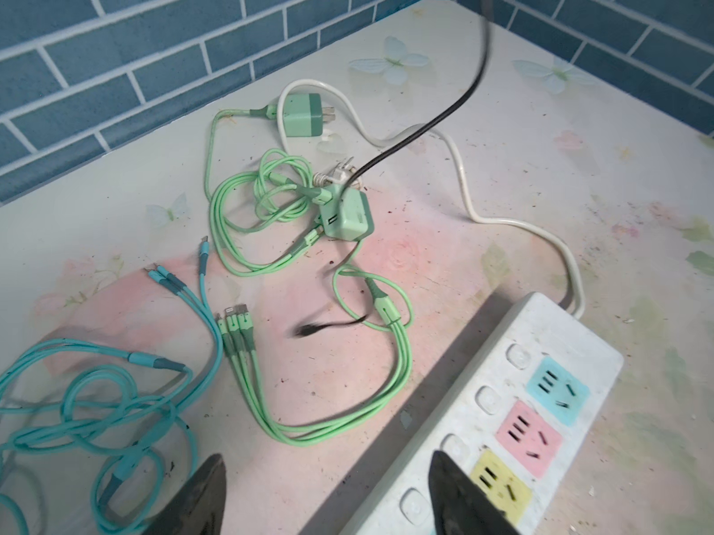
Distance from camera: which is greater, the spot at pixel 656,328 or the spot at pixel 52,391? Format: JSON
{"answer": "spot at pixel 656,328"}
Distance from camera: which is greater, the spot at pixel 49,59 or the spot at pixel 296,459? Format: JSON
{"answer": "spot at pixel 49,59"}
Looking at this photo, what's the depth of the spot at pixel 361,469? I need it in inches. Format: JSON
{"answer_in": 8.2}
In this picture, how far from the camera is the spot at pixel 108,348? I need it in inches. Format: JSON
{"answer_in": 8.4}
